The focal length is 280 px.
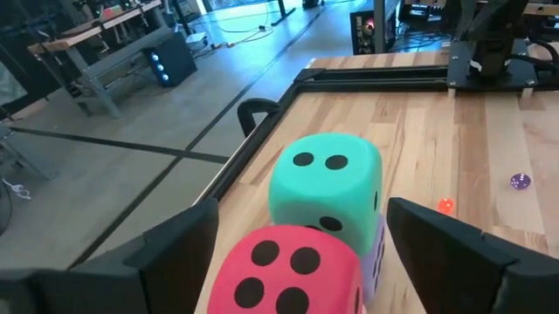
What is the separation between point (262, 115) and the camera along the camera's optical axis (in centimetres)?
62.3

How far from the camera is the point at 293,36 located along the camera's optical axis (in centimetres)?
381.5

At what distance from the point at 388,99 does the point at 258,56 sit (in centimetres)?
328.5

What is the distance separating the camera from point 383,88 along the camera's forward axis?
0.576 m

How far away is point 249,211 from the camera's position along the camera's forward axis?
42.1 centimetres

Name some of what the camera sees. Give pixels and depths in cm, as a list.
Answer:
- black frame rail (261, 139): 54.6 cm
- red die (288, 270): 15.9 cm

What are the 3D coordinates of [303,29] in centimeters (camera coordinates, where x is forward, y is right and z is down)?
(394.1, 31.4, -182.6)

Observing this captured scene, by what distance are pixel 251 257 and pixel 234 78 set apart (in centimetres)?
324.2

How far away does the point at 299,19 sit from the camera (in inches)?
170.53

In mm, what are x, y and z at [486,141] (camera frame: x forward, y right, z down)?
(408, 300, -26)

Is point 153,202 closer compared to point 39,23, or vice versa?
point 153,202

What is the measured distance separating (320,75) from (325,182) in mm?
517

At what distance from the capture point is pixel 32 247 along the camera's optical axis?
183.5cm

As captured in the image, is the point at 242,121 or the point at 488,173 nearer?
the point at 488,173

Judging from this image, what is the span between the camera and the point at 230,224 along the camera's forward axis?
41.1 centimetres

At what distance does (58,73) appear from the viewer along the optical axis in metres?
3.138

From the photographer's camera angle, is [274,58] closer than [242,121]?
No

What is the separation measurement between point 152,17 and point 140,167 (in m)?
2.205
